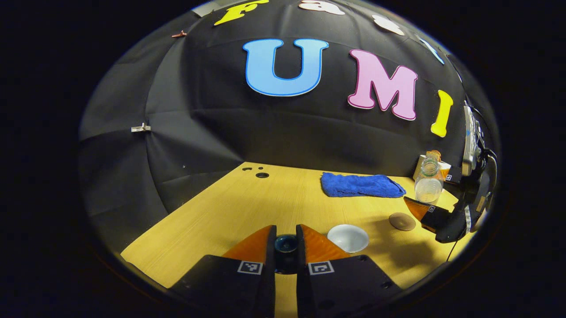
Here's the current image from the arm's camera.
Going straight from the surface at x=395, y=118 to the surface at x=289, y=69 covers 480 mm.
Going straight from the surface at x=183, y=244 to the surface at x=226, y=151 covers 548 mm.
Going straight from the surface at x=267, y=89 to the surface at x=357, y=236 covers 574 mm.
